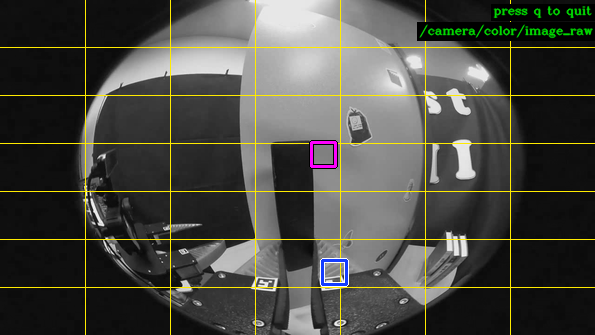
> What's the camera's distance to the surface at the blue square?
8 centimeters.
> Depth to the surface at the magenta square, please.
14 centimeters.
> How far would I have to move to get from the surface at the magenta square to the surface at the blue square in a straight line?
12 centimeters.
